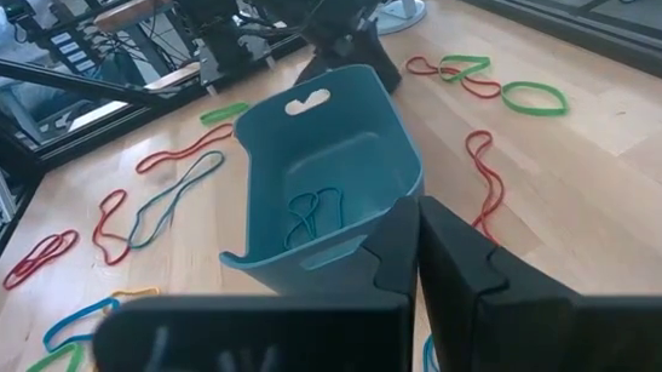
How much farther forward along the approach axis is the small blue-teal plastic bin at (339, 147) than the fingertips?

11.7 inches

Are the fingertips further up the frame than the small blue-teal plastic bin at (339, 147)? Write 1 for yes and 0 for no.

0

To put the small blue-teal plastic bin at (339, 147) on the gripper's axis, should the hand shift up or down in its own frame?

down

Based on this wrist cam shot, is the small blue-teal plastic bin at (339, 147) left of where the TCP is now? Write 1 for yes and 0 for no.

1

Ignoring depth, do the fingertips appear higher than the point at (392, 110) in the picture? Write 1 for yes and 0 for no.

0

